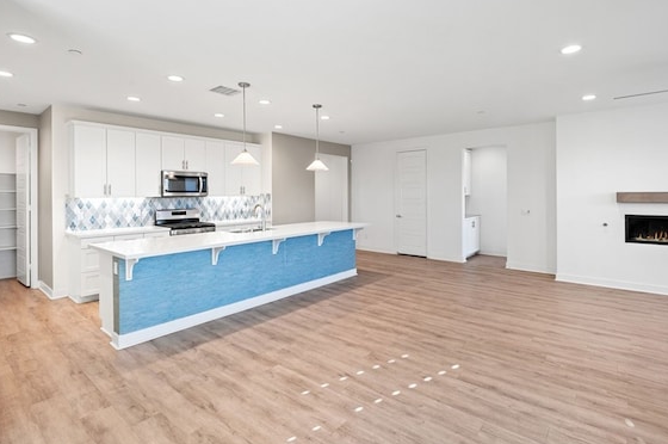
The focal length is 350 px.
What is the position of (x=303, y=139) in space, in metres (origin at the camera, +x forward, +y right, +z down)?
(7.64, -0.65, -1.81)

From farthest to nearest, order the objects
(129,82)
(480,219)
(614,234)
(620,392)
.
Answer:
(480,219) → (614,234) → (129,82) → (620,392)

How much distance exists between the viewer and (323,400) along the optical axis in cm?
248

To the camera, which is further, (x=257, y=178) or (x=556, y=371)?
(x=257, y=178)

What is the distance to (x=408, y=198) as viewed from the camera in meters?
8.06

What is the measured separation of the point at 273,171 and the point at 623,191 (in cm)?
586

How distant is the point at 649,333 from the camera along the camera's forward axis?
348cm

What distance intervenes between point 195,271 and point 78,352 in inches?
46.9

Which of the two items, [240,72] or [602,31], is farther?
[240,72]

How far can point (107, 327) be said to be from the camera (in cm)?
369

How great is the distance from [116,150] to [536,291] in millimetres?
6431

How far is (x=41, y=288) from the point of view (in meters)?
5.57

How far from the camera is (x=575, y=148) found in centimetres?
540

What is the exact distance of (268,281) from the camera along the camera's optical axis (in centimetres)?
472

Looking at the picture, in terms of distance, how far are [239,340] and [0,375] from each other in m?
1.81

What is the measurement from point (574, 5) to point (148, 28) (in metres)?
3.01

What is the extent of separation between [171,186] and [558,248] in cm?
636

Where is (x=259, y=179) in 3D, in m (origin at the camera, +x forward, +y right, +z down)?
(7.04, -1.47, -0.85)

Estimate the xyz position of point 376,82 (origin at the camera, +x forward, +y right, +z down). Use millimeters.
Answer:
(3928, 485, -1573)

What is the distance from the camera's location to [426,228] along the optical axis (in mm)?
7792

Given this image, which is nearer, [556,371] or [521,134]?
[556,371]

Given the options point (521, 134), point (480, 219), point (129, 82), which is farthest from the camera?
point (480, 219)

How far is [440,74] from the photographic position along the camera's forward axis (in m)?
3.64
